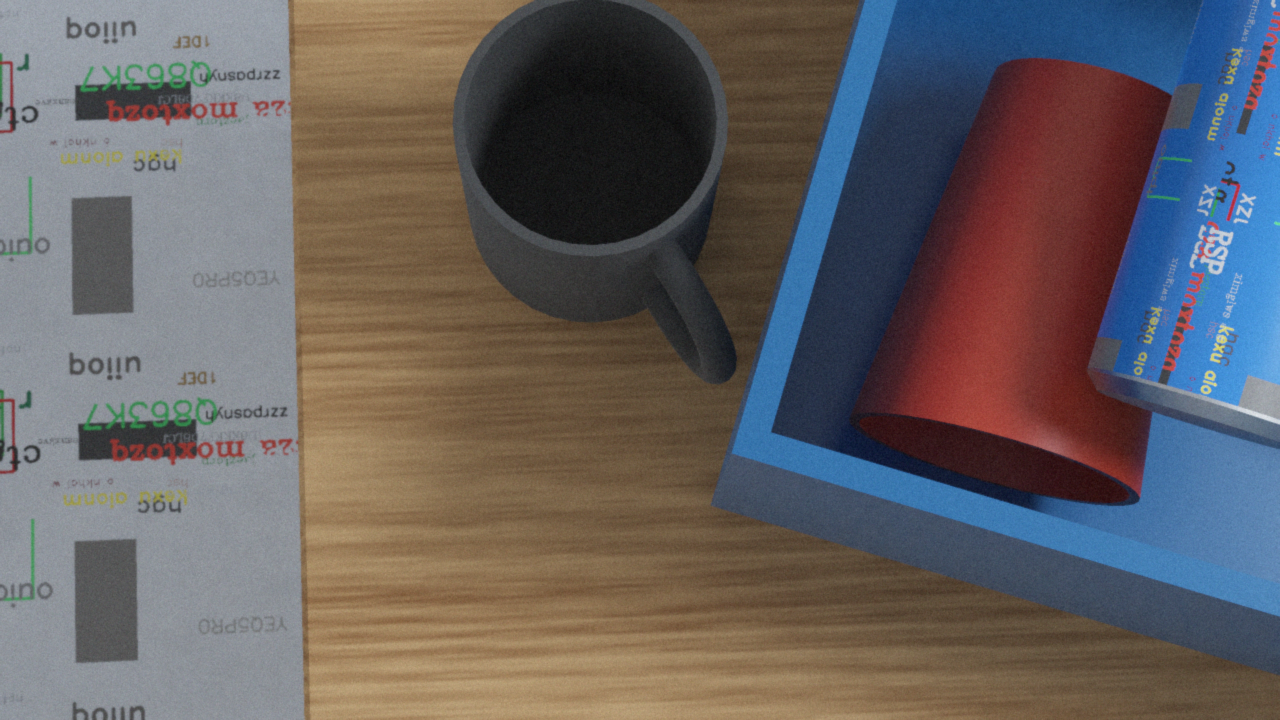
[request] Please give distance of the point at x=1274, y=261 from the cup at pixel x=1024, y=292. Give it in cm. No need to be exact. Leave out the unit.
[reply] 8
[request] What's the 3D distance the point at x=1220, y=123 to the mug at pixel x=598, y=167, in cm? No need to be exact. Leave out the unit.
[reply] 21
[request] i need the depth for the point at x=971, y=574
Give it in cm. No need to be exact. Leave out the unit.
[reply] 78
[request] Which of the point at x=89, y=519 and the point at x=915, y=633 is at the greater distance from the camera?
[reply] point at x=89, y=519
[request] Estimate the distance between the camera and the mug at pixel x=598, y=167. Give it in cm. No need to be exact. Leave out the unit.
[reply] 82
[request] Can you tell how far the cup at pixel x=1024, y=292 is from the camera, in cm? No need to be exact. Leave out the unit.
[reply] 74
[request] How far is it from the point at x=915, y=633 over to the point at x=1040, y=56, in cm? No need to be exact. Leave out the unit.
[reply] 18
